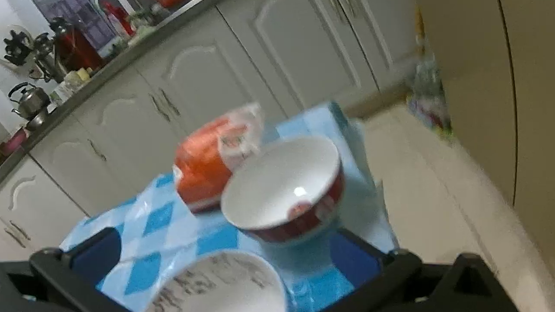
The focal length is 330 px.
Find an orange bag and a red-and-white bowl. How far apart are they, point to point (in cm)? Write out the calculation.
Orange bag: at (207, 157), depth ≈ 34.6 cm
Red-and-white bowl: at (287, 190), depth ≈ 29.7 cm
Difference across the image ≈ 8.3 cm
Depth difference = 34.6 − 29.7 = 4.9 cm
Total distance = √(difference across the image² + depth difference²) = √(8.3² + 4.9²) = 9.6 cm
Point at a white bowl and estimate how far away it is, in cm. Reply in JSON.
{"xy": [229, 284], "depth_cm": 22.3}
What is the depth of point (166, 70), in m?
1.140
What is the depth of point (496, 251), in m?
0.545
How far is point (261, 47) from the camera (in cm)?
108.3
